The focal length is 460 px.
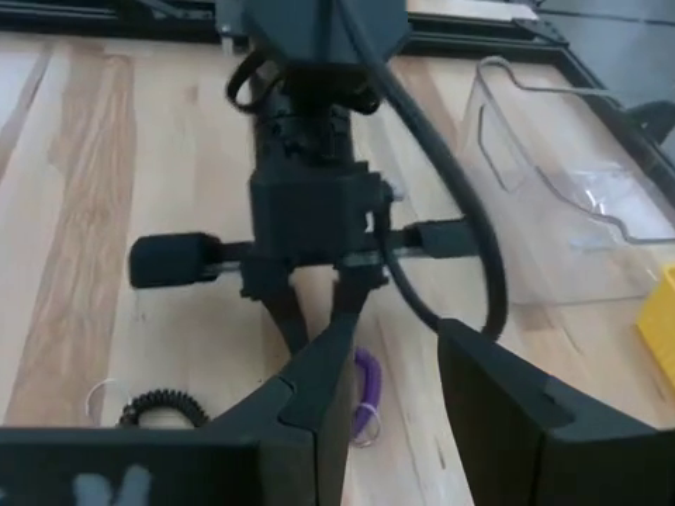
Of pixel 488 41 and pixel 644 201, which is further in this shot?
pixel 488 41

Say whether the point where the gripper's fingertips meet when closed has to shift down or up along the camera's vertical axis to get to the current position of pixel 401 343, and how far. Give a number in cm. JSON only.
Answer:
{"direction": "down", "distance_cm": 3.9}

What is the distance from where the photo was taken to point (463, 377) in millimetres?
85

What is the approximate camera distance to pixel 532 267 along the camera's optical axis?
0.350 meters

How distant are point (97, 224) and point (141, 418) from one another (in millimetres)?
145

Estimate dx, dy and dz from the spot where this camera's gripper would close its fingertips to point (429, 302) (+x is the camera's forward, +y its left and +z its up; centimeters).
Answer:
(20.8, -5.0, -1.5)

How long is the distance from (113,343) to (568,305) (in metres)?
0.308

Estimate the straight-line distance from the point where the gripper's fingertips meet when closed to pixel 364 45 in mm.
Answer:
89

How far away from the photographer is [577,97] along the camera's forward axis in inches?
20.98

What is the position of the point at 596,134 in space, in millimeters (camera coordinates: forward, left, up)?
(487, -283, 129)

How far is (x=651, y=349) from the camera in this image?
31.2 centimetres

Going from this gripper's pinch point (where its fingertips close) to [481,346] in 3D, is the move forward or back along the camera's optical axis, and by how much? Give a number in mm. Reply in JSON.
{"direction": "back", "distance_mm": 21}

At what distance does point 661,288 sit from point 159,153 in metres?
0.381

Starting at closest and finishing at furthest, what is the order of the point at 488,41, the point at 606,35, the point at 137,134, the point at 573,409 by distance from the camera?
the point at 573,409 < the point at 137,134 < the point at 488,41 < the point at 606,35

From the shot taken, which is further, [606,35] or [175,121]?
[606,35]

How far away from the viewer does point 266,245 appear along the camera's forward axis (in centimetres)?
19.9

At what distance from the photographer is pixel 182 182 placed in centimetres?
35.6

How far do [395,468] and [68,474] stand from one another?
0.235 meters

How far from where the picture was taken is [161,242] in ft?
0.777

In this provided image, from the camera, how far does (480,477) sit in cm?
7.9

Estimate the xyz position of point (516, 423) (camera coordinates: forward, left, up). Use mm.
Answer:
(65, -26, -25)

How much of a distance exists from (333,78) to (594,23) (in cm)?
340.2

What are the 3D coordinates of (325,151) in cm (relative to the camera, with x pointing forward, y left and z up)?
(21.0, 0.5, 4.7)

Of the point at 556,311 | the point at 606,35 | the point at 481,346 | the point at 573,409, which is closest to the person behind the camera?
the point at 573,409

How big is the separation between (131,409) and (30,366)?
2.60 inches

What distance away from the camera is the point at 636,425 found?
0.193ft

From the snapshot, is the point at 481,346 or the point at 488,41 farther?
the point at 488,41
